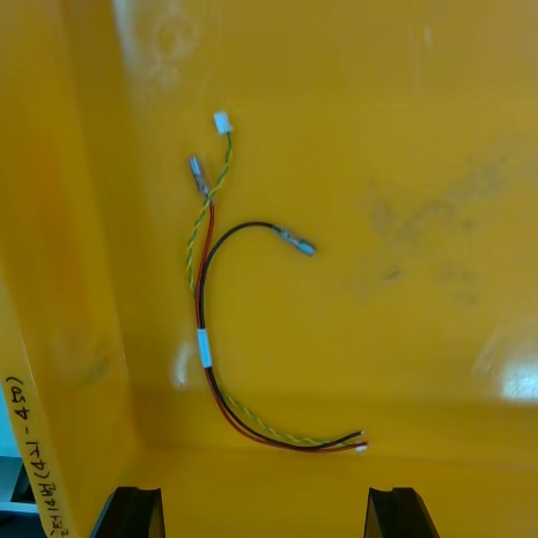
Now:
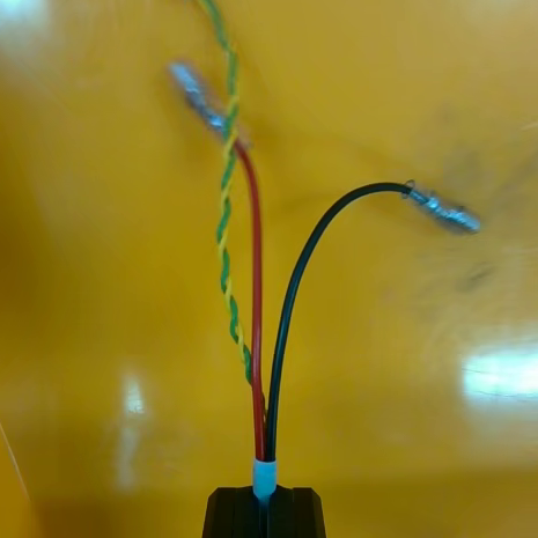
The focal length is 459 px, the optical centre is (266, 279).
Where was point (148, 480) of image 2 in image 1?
[194, 380]
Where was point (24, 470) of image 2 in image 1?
[127, 366]
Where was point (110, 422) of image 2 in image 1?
[176, 343]
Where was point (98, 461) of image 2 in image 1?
[167, 365]
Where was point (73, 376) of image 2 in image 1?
[159, 314]
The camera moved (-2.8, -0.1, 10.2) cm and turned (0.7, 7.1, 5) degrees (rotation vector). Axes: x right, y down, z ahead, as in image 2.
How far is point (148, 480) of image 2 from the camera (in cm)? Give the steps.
Match in image 1: (194, 380)
Lens distortion: small
Corrected for the turn = (194, 380) rotated by (-0.7, -7.1, -5) degrees = (144, 397)
Parallax in y = 397 - 480 = -83 px
Pixels from centre = 397 - 279 = 118 px
Depth = (focal length * move down - pixels from centre * move ahead) / parallax = (459 * (-0.1) - 118 * 10.2) / (-83) = (-45.9 - 1203.6) / (-83) = -1249.5 / (-83) = 15.1 cm
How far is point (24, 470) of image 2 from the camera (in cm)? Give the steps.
Match in image 1: (127, 366)
Lens distortion: small
Corrected for the turn = (127, 366) rotated by (-0.7, -7.1, -5) degrees = (71, 391)
Parallax in y = 391 - 470 = -79 px
Pixels from centre = 391 - 279 = 112 px
Depth = (focal length * move down - pixels from centre * move ahead) / parallax = (459 * (-0.1) - 112 * 10.2) / (-79) = (-45.9 - 1142.4) / (-79) = -1188.3 / (-79) = 15.0 cm
